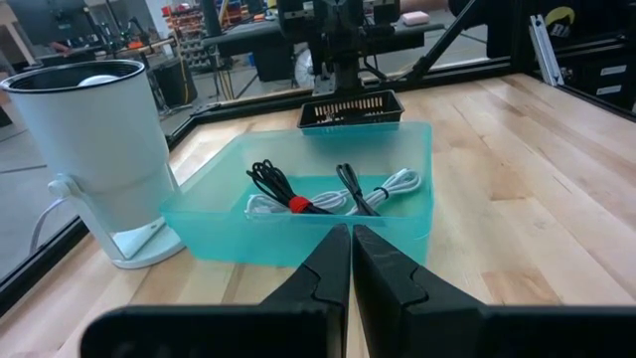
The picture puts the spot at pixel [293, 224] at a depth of 26.8 cm.
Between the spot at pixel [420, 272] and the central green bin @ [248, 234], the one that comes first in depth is the spot at pixel [420, 272].
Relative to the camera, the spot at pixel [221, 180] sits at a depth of 40.1 cm.
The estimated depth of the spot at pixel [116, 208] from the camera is 32.2 cm.
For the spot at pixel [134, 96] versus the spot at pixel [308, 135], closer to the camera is the spot at pixel [134, 96].
